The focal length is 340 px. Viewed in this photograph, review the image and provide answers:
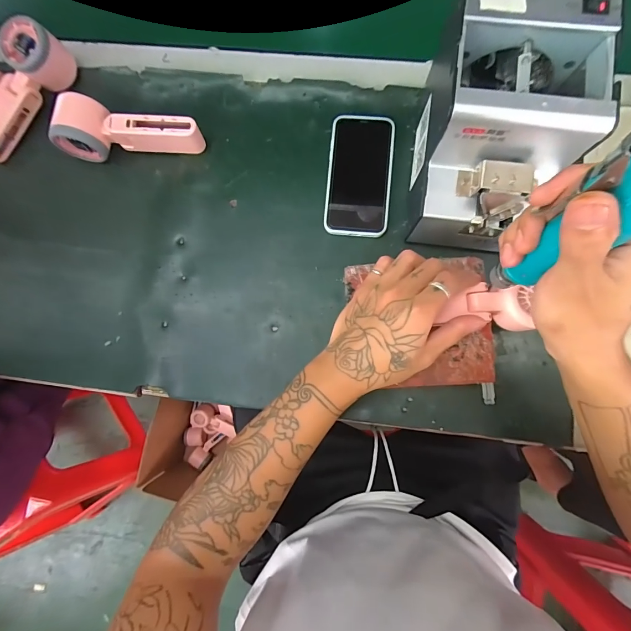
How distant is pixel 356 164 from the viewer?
1.352 ft

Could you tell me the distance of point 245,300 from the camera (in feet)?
1.357

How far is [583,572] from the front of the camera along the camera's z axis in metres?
0.838

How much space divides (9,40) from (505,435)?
28.75 inches

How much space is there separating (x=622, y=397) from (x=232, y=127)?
1.564 ft

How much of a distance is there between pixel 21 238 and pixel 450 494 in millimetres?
737

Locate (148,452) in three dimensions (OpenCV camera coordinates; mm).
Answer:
(-435, 357, 891)

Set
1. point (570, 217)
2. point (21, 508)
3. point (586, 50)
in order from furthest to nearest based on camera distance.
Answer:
point (21, 508), point (586, 50), point (570, 217)

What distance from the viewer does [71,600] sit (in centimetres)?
108.1

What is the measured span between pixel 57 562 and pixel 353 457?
1124 mm

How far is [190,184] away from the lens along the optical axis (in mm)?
426

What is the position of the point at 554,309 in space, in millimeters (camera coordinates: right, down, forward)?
(154, -4, 220)

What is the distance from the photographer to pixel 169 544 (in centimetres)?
30.4

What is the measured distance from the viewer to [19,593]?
1057 mm

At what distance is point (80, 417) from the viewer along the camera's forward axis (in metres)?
1.088

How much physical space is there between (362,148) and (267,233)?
155mm

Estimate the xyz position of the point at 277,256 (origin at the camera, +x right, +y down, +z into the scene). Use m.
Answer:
(-0.046, -0.072, 0.418)

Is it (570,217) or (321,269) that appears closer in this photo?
(570,217)

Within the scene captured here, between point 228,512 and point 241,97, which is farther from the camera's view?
point 241,97

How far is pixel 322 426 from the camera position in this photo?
31.8cm

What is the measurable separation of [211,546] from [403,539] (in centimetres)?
21.7

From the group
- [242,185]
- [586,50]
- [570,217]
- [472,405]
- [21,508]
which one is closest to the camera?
[570,217]
